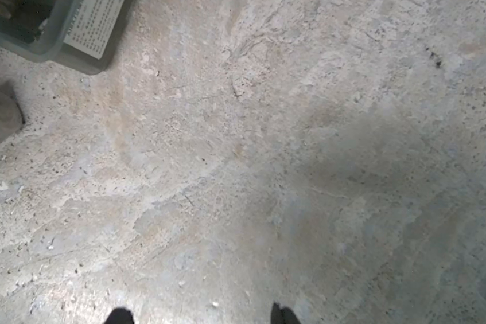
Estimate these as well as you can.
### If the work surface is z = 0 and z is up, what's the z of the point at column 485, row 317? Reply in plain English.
It's 0.0 centimeters up.

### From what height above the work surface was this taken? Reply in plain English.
It's 16.3 centimeters up.

